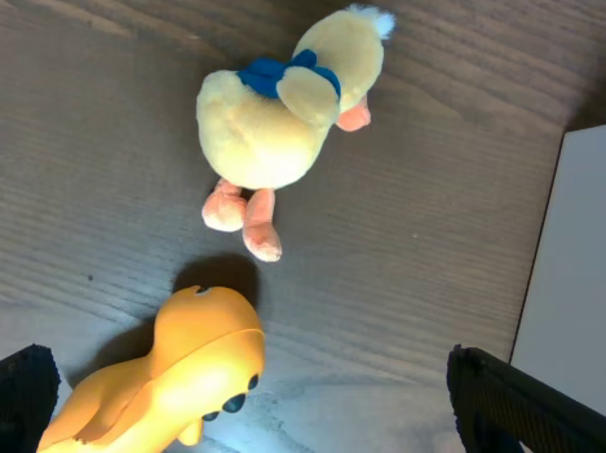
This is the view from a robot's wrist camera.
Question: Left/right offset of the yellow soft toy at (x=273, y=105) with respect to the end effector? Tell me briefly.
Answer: Estimate: 0.012 m right.

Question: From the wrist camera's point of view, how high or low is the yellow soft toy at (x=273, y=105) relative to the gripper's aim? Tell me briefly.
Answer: Target offset 0.033 m up.

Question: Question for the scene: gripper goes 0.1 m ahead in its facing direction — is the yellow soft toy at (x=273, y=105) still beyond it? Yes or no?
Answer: Yes.

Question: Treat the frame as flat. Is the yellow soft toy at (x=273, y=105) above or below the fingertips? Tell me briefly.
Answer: In the frame, the yellow soft toy at (x=273, y=105) is above the fingertips.

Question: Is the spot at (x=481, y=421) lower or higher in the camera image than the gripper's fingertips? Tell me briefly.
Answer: In the camera image, the spot at (x=481, y=421) appears lower than the gripper's fingertips.

